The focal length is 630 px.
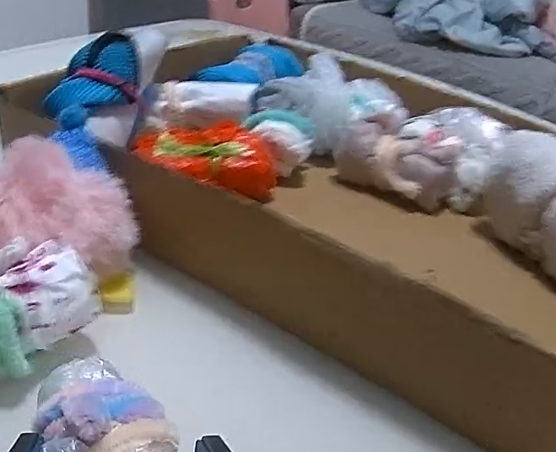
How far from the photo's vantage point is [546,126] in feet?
1.195

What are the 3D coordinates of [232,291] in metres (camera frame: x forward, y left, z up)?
(0.236, 0.017, -0.025)

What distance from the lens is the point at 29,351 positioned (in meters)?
0.183

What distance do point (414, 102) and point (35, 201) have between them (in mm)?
278

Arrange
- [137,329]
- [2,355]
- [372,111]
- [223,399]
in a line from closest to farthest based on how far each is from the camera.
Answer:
1. [2,355]
2. [223,399]
3. [137,329]
4. [372,111]

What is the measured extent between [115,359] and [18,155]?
86 millimetres

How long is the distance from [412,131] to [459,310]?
19.6 centimetres

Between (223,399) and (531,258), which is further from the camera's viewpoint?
(531,258)

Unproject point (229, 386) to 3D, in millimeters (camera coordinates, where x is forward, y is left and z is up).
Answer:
(200, 15, -52)

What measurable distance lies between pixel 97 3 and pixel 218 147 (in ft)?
5.046

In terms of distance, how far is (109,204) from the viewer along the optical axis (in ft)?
0.716

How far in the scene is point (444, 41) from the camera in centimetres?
128.8

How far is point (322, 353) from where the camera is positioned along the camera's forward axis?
0.721 ft

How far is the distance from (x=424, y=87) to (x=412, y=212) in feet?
0.395

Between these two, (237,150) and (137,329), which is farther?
(237,150)

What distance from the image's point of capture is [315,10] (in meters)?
1.449

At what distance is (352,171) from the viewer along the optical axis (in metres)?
0.335

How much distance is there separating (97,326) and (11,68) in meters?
0.411

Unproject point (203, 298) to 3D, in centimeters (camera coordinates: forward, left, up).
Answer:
(24.2, 2.9, -2.8)

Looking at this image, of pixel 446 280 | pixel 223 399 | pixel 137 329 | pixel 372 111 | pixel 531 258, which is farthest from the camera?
pixel 372 111

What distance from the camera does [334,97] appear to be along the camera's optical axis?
35.1 centimetres

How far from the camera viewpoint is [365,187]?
342 millimetres
